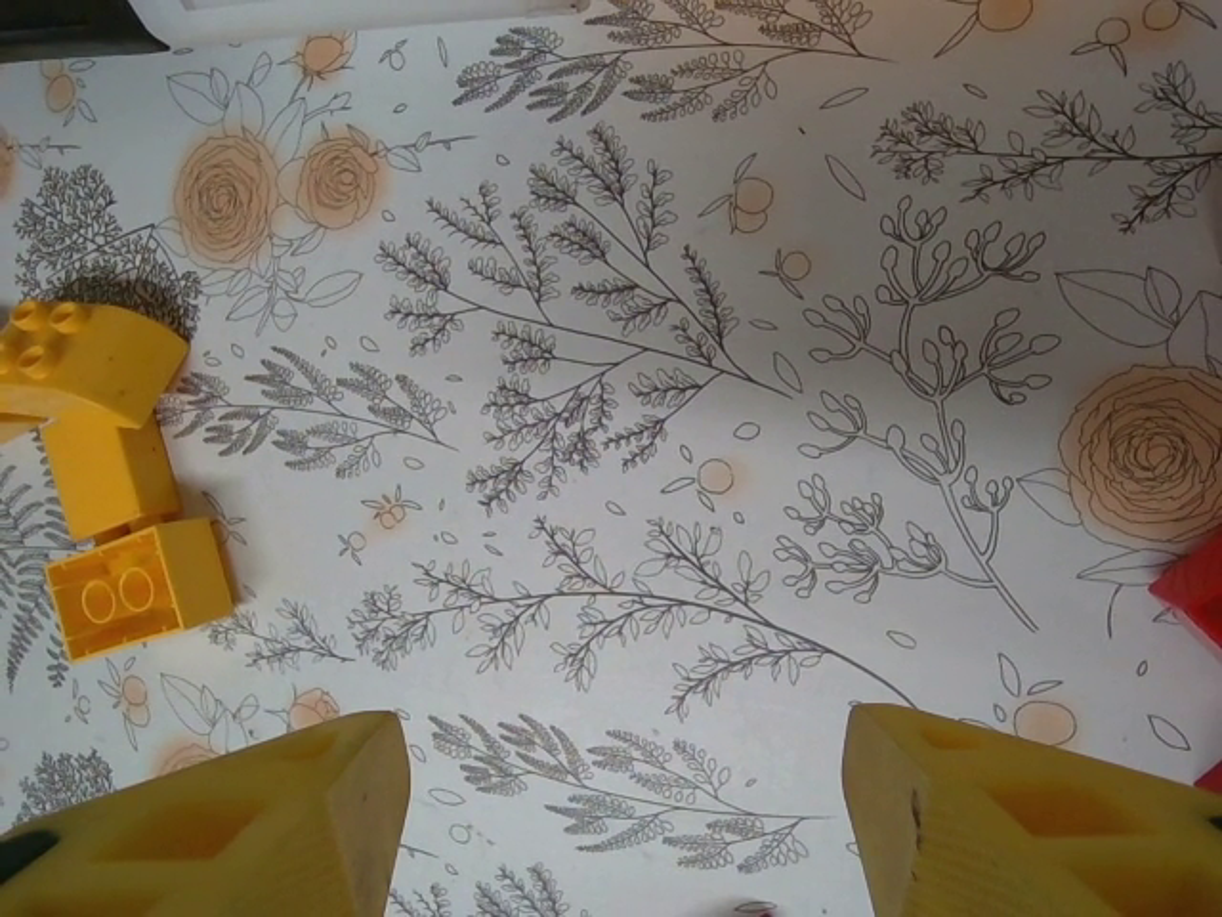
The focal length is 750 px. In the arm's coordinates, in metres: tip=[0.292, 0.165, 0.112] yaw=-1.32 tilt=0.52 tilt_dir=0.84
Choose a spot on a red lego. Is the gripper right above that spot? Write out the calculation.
Red lego: pixel (1190, 587)
Spot straight below the gripper: (742, 593)
Gap right in the picture ~ 0.092 m
Gap up in the picture ~ 0.007 m
Picture right, in the arm's axes = (cos(yaw), sin(yaw)) = (cos(-1.32), sin(-1.32)) = (0.248, -0.969)
Picture up, in the arm's axes = (-sin(yaw), cos(yaw)) = (0.969, 0.248)
Move = gap right * picture right + gap up * picture up = 0.092 * (0.248, -0.969) + 0.007 * (0.969, 0.248) = (0.030, -0.087) m
Target = tip + move = (0.292, 0.165) + (0.030, -0.087) = (0.322, 0.078) m
Length of the move = sqrt(0.030**2 + (-0.087)**2) = 0.092 m
Lined up (within 0.02 m)? 0.092 >= 0.02, so no
